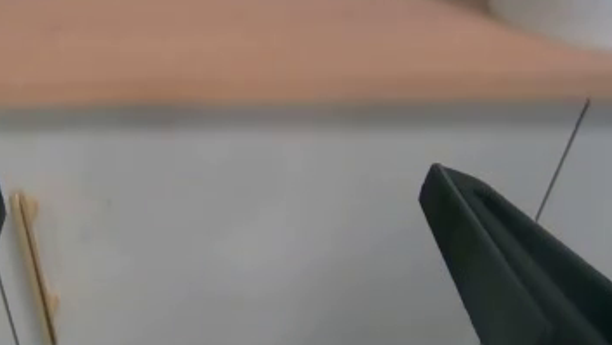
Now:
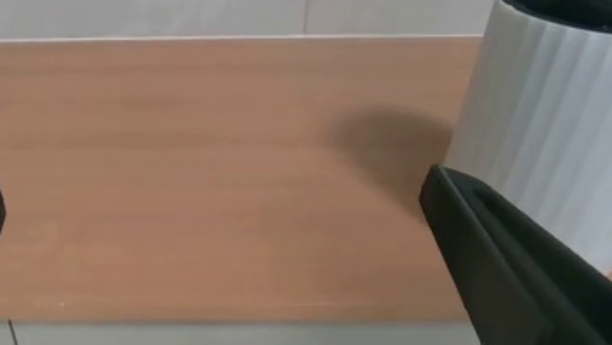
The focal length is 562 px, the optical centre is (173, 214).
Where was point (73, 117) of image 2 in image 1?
out of view
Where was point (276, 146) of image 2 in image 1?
out of view
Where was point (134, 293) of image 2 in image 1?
[113, 65]
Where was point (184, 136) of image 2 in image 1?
out of view
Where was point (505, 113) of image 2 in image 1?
out of view
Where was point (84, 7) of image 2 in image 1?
out of view
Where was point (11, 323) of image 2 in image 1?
out of view
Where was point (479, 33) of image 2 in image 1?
out of view
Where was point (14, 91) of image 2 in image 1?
out of view
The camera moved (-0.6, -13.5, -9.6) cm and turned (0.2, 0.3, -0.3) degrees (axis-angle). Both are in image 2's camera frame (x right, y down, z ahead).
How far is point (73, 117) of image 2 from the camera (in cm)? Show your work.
Match in image 1: out of view, so can't triangulate
Depth by eye ≈ 63.5 cm
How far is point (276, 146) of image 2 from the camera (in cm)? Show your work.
Match in image 1: out of view, so can't triangulate
Depth by eye ≈ 57.0 cm
